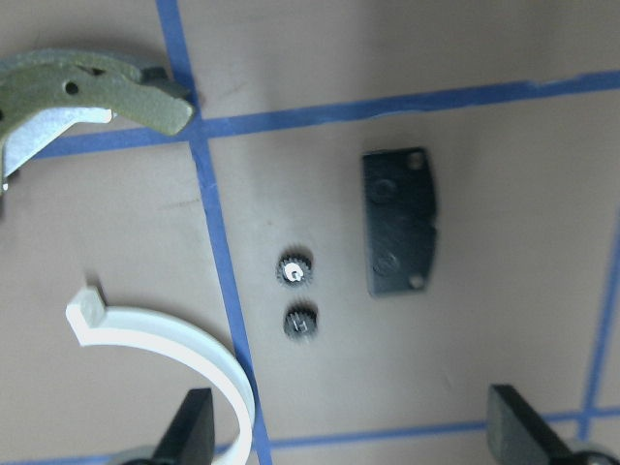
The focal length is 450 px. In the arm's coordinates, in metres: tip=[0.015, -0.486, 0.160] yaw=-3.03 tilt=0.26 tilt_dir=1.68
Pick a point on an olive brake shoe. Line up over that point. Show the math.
Olive brake shoe: at (117, 81)
Spot straight below the gripper: (333, 255)
Error right in the image: about -0.098 m
Error up in the image: about 0.105 m
Image right, in the arm's axes = (cos(yaw), sin(yaw)) = (cos(-3.03), sin(-3.03)) = (-0.994, -0.111)
Image up, in the arm's axes = (-sin(yaw), cos(yaw)) = (0.111, -0.994)
Move = error right * image right + error up * image up = -0.098 * (-0.994, -0.111) + 0.105 * (0.111, -0.994) = (0.109, -0.093) m
Goal = tip + move = (0.015, -0.486) + (0.109, -0.093) = (0.124, -0.579) m
Distance to move = sqrt(0.109^2 + (-0.093)^2) = 0.143 m
Lined up before the move (within 0.02 m)? 0.143 >= 0.02, so no
